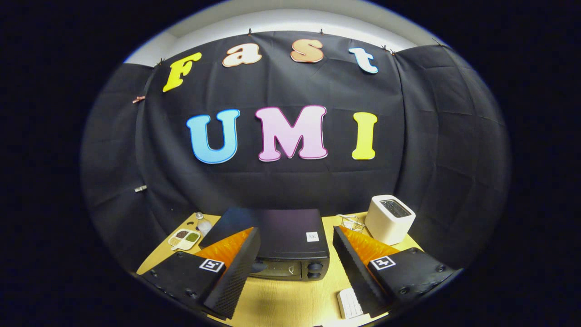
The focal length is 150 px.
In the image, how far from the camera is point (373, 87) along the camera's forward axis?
2.322 feet

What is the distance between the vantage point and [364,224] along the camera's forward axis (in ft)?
1.89

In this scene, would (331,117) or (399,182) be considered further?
(399,182)

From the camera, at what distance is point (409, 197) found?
812 mm

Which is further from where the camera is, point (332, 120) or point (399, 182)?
point (399, 182)

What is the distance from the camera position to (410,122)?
72.1 cm

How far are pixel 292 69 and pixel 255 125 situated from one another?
43.1 centimetres

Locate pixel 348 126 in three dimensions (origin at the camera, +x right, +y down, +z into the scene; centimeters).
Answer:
(29.6, -27.7, 75.8)

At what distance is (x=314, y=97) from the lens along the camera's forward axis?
0.71m

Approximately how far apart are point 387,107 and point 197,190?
1.35 meters

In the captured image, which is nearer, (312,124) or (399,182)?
(312,124)

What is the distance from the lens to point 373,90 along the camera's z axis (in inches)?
28.06

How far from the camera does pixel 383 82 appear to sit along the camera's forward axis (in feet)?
2.30

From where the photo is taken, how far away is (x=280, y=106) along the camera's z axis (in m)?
0.71

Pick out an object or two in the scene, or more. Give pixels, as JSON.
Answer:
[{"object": "wooden table", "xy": [282, 299]}]

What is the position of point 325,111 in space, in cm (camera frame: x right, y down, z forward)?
(16.1, -35.3, 73.0)

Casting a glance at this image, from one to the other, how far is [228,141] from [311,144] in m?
0.45

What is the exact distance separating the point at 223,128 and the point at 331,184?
70.5cm
